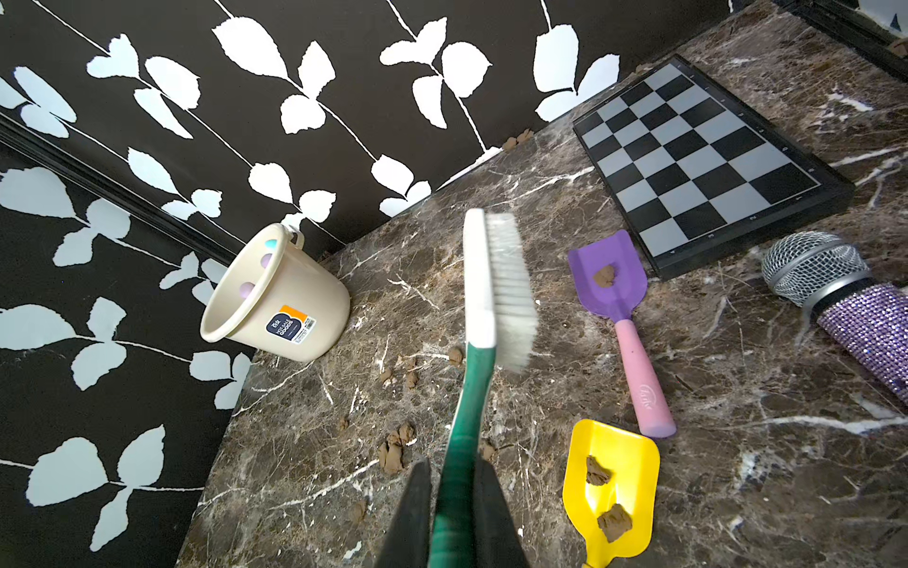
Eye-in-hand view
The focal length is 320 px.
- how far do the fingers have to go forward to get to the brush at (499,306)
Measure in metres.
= 0.049
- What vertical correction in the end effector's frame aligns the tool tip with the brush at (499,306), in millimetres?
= up: 26
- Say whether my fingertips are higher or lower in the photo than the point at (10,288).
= lower
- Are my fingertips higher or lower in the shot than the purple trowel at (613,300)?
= lower
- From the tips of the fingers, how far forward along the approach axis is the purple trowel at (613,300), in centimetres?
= 23.5
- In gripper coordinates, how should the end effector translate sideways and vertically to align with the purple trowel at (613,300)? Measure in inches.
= right: 6.7, down: 2.7
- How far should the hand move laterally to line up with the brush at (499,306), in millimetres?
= right: 19
